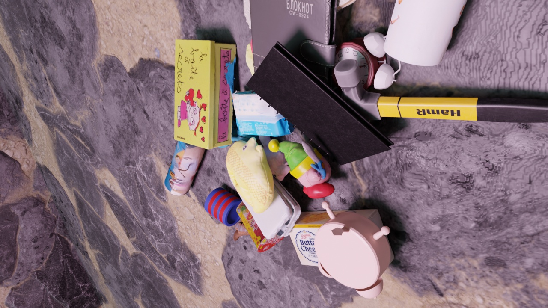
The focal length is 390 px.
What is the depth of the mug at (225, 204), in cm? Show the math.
Edge pixels: (206, 198), (240, 219)
Physical span ≈ 10.5 cm
Span in the image = √((240 − 206)² + (219 − 198)²) = 40 px
Depth = focal length × physical span ÷ span in the image = 390 × 10.5 ÷ 40 = 102.4 cm
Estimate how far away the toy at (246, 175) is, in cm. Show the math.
Edge pixels: (238, 141), (263, 212)
Physical span ≈ 15.7 cm
Span in the image = √((263 − 238)² + (212 − 141)²) = 75 px
Depth = focal length × physical span ÷ span in the image = 390 × 15.7 ÷ 75 = 81.6 cm
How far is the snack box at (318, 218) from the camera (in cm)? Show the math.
Edge pixels: (298, 258), (377, 210)
Physical span ≈ 18.9 cm
Span in the image = √((377 − 298)² + (258 − 210)²) = 92 px
Depth = focal length × physical span ÷ span in the image = 390 × 18.9 ÷ 92 = 80.1 cm
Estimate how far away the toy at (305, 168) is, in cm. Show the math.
Edge pixels: (268, 147), (333, 186)
Physical span ≈ 14.2 cm
Span in the image = √((333 − 268)² + (186 − 147)²) = 76 px
Depth = focal length × physical span ÷ span in the image = 390 × 14.2 ÷ 76 = 72.9 cm
